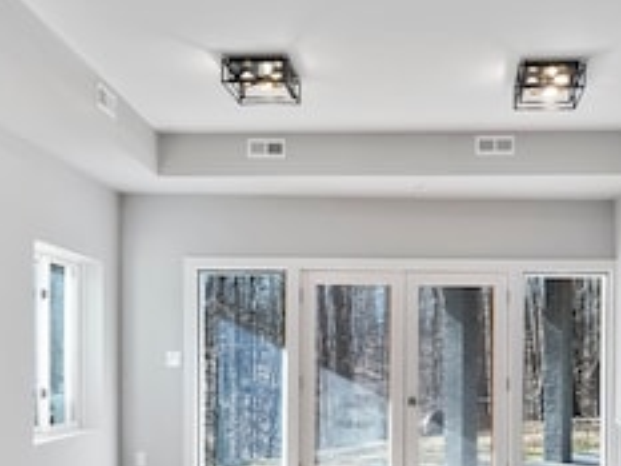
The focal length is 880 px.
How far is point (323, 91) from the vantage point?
5.46 metres

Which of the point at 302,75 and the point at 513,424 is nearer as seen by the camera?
the point at 302,75

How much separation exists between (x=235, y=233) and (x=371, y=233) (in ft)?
3.55

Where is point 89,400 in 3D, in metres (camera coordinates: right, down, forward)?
(-1.62, 1.26, 6.59)

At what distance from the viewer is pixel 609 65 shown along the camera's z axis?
4803 millimetres

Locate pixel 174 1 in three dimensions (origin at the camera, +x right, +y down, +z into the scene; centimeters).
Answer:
(-59, -102, 424)

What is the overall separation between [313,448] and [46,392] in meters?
2.10

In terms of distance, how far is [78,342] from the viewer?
21.8 ft

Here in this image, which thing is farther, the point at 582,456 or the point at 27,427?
the point at 582,456

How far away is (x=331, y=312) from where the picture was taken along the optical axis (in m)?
7.08

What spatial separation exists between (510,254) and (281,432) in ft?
7.66

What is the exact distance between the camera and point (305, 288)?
709cm

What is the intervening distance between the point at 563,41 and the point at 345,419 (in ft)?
11.9

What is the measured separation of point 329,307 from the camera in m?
7.09

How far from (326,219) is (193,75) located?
2187 millimetres

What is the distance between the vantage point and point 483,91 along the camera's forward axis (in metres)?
5.32

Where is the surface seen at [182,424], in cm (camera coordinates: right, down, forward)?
(-100, 153, 696)

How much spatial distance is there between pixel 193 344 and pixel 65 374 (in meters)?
1.03

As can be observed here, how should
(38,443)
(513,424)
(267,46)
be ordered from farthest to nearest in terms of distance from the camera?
1. (513,424)
2. (38,443)
3. (267,46)

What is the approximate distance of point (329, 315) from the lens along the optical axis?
7.08 metres

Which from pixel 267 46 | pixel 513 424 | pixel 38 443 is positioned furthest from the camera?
pixel 513 424

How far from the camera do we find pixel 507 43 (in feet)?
15.0

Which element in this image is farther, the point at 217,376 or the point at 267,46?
the point at 217,376
